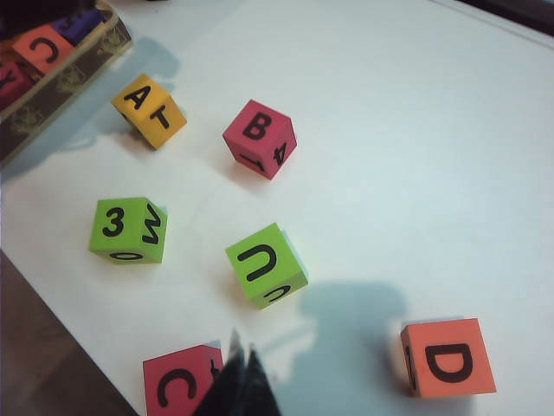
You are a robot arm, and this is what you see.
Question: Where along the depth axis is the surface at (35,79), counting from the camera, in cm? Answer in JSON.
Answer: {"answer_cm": 48.7}

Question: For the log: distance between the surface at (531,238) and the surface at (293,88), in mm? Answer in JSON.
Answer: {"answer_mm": 294}

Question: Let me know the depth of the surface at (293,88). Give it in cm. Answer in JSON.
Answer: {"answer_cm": 47.0}

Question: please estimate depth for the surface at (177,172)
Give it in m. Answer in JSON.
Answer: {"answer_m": 0.449}

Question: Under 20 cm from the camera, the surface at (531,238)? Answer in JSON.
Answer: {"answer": false}

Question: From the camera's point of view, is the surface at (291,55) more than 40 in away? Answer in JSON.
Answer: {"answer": false}

